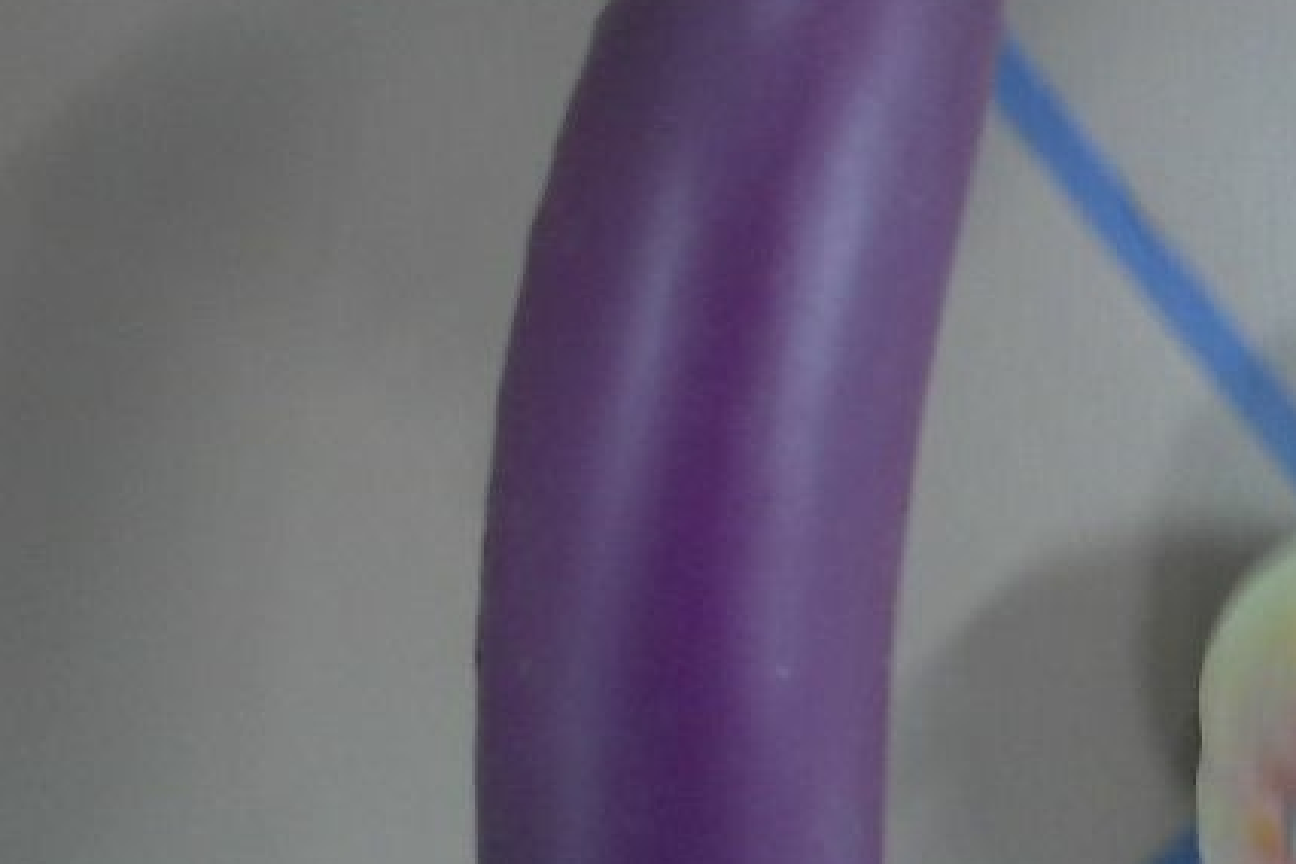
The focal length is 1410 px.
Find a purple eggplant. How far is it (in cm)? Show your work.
Pixel: (740, 257)
Edge pixels: (499, 395), (913, 444)
Size in pixels = sqrt((913 - 499)**2 + (444 - 395)**2) = 417 px
Physical size ~ 3.4 cm
Depth = focal length * physical size / size in pixels = 1410 * 3.4 / 417 = 11.5 cm
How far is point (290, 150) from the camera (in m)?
0.264
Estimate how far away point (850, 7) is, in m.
0.110
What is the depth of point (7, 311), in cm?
26.3
